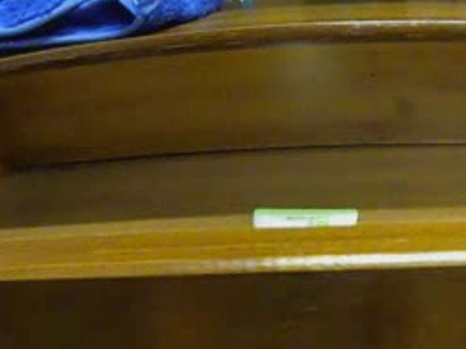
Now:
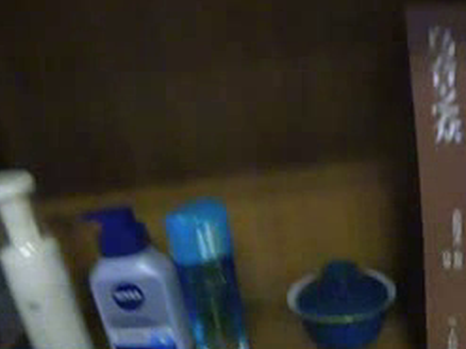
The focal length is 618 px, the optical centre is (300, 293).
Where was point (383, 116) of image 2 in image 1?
out of view
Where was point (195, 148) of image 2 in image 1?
out of view
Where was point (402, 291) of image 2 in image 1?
out of view
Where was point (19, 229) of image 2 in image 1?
out of view
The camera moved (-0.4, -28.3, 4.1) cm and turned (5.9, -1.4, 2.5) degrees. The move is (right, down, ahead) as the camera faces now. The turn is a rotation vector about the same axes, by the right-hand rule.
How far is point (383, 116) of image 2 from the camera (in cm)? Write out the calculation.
In image 1: out of view, so can't triangulate
Estimated depth ≈ 45.1 cm
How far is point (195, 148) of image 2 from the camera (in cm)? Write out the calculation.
In image 1: out of view, so can't triangulate
Estimated depth ≈ 47.0 cm
